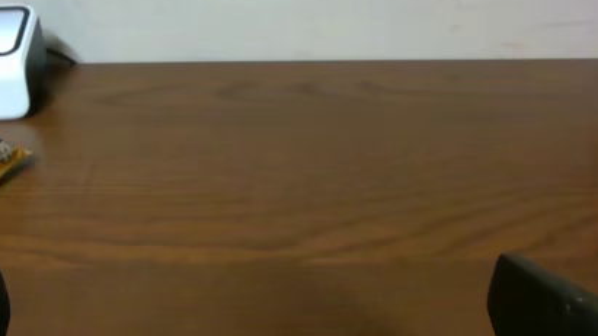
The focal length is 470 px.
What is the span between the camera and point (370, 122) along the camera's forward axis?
491 mm

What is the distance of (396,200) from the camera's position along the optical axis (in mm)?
391

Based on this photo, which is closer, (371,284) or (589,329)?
(589,329)

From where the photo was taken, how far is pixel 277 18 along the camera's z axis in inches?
22.78

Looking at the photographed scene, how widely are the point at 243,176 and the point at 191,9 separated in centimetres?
26.8

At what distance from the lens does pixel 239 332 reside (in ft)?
0.916

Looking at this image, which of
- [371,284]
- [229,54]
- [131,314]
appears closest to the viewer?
[131,314]

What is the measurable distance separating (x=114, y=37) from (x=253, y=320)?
0.430 meters

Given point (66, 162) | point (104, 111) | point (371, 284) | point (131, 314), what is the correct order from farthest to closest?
point (104, 111)
point (66, 162)
point (371, 284)
point (131, 314)

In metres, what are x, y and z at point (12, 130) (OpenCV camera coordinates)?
(-0.286, -0.037, 0.438)

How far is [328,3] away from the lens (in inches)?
22.76

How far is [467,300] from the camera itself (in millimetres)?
314

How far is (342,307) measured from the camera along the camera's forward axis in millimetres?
301

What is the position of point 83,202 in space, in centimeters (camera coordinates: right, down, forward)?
(-17.1, 2.8, 35.9)

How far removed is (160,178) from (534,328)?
34.3 centimetres

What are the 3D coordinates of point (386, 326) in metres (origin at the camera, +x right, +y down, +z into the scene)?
(0.050, 0.092, 0.292)

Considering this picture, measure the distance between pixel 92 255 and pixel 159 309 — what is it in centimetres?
6.9

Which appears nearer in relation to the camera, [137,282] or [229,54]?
[137,282]

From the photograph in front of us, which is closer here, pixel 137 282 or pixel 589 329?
pixel 589 329

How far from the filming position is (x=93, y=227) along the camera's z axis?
0.337 metres

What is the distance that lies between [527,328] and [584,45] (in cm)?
68.4

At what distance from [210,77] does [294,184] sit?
0.741ft

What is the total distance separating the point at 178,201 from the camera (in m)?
0.369
